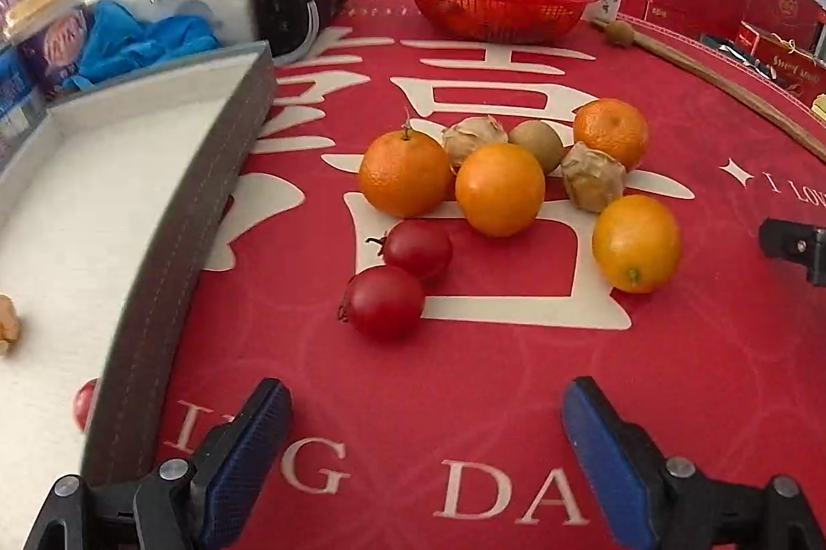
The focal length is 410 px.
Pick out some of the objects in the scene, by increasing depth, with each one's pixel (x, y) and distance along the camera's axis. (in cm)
orange fruit: [636, 243], 12.1 cm
red cherry tomato: [385, 302], 12.3 cm
red cherry tomato: [421, 248], 13.5 cm
orange fruit: [500, 187], 13.9 cm
orange fruit: [405, 173], 14.6 cm
orange fruit: [614, 128], 16.1 cm
brown round fruit: [538, 138], 16.4 cm
blue cloth: [118, 44], 22.3 cm

